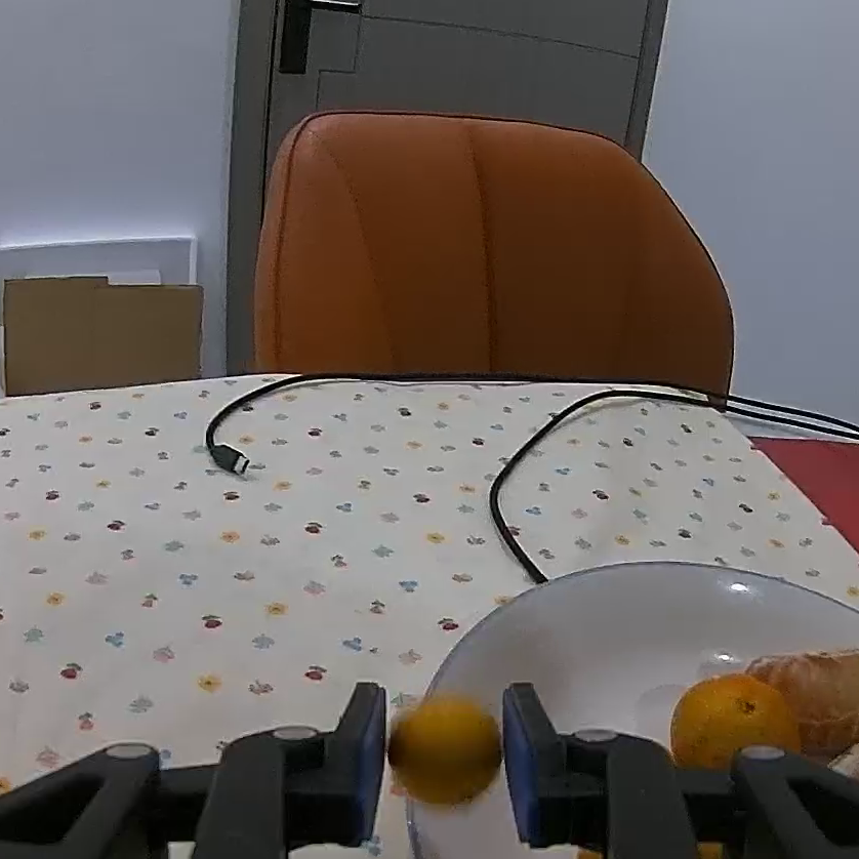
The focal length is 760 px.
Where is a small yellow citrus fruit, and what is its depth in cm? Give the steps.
Location: (445, 747)
Edges: (444, 694), (444, 807)
Apparent span = 807 - 694 = 113 px
True span ~ 2.1 cm
Distance from the camera = focal length * true span / apparent span = 760 * 2.1 / 113 = 14.1 cm
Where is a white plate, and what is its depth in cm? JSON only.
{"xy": [611, 606], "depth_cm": 26.3}
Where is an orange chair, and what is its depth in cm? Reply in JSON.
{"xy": [486, 245], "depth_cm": 62.8}
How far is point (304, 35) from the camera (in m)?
1.279
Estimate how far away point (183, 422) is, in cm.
39.9
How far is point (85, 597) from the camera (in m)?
0.277
